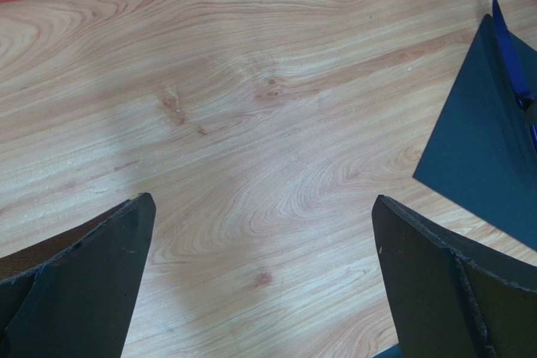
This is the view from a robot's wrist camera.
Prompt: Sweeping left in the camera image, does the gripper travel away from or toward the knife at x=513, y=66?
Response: away from

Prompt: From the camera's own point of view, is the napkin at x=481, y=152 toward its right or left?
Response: right

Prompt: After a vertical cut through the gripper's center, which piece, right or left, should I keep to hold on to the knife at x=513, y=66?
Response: right

